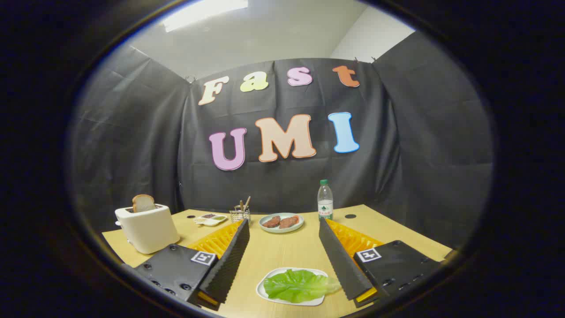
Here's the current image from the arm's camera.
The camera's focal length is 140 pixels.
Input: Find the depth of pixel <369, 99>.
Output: about 87.4 centimeters
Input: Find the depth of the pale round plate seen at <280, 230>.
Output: about 53.6 centimeters
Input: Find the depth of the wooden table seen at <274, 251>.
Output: about 40.6 centimeters
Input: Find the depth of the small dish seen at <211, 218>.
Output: about 66.5 centimeters
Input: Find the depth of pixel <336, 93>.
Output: about 92.5 centimeters
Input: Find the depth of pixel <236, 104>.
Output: about 100.1 centimeters
